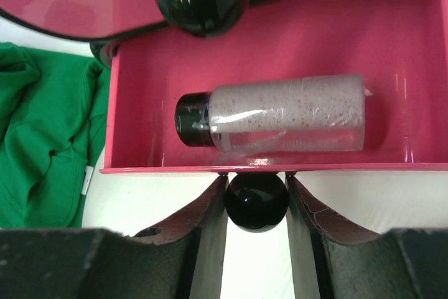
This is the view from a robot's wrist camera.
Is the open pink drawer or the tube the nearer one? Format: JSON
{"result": "tube"}
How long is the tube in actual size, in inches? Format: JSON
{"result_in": 3.3}
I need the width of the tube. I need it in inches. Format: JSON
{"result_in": 1.2}
